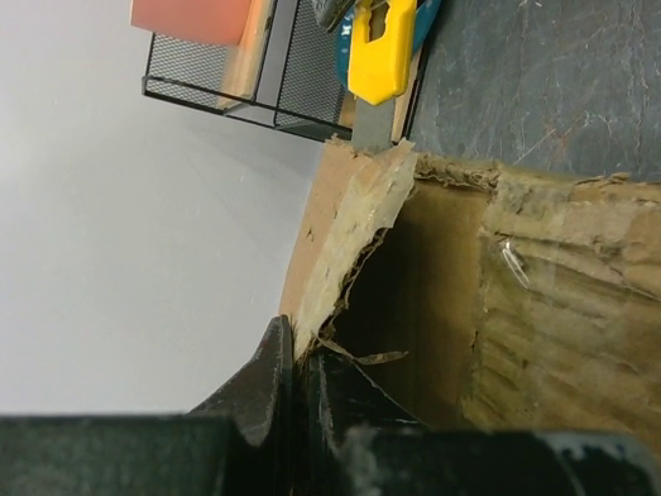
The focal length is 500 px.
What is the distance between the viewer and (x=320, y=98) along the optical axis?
67.8cm

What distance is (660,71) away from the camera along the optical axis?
0.274m

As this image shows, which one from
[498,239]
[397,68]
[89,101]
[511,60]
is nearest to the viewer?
[498,239]

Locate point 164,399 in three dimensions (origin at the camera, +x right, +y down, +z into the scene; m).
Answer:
(-0.240, 0.219, 0.700)

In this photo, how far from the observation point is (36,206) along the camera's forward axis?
59.9cm

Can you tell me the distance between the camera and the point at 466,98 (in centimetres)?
42.3

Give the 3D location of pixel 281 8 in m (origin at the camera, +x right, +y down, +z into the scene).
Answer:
(-0.060, -0.288, 0.600)

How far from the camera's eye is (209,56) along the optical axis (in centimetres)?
57.0

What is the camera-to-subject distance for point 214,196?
67.8 centimetres

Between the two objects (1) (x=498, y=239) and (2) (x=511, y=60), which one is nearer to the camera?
(1) (x=498, y=239)

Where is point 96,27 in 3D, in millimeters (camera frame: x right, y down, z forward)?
(-283, -267, 591)

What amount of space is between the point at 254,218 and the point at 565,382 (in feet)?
2.107

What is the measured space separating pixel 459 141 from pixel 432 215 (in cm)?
33.0

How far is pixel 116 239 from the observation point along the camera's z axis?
25.22 inches

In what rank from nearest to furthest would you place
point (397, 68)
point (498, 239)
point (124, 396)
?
1. point (498, 239)
2. point (397, 68)
3. point (124, 396)

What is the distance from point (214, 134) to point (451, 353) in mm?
610

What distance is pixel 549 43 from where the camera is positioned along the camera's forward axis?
35.0 centimetres

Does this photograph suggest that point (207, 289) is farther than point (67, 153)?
Yes

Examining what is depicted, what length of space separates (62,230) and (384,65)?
1.946ft

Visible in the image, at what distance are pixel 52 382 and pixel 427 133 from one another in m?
0.571

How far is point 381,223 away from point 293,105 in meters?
0.602

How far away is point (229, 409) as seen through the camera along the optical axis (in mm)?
79

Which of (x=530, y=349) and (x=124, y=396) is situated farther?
(x=124, y=396)
